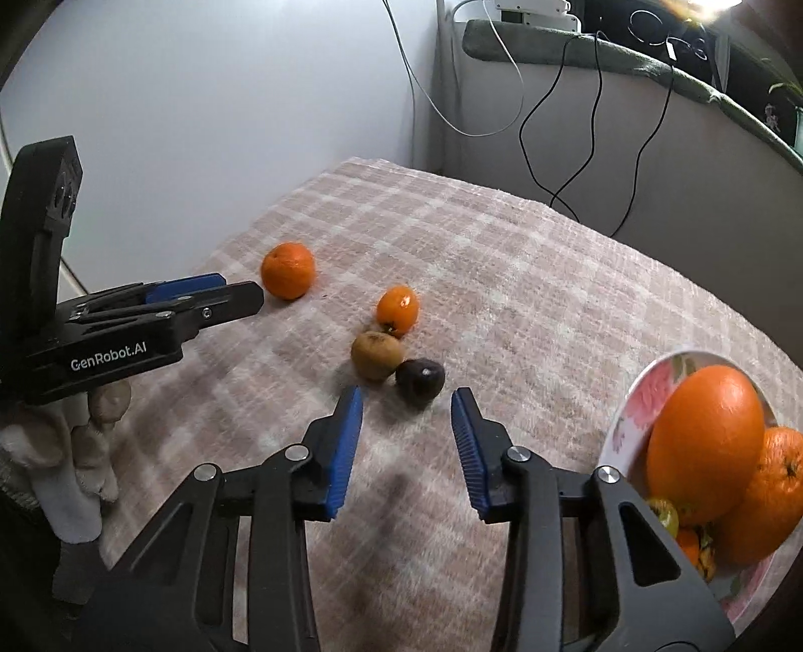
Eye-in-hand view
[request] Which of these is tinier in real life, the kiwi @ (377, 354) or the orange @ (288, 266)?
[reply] the kiwi
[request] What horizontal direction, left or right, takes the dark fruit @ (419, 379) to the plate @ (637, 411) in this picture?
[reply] right
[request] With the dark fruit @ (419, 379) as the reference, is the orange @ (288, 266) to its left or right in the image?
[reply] left
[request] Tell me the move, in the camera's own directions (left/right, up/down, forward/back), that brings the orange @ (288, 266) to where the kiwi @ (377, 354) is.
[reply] right 6.2 cm, down 5.2 cm and back 3.6 cm
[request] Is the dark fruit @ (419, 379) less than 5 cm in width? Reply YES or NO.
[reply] YES
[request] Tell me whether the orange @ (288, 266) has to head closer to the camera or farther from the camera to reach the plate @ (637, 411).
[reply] closer
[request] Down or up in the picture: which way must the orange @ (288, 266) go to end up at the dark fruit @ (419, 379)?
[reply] down
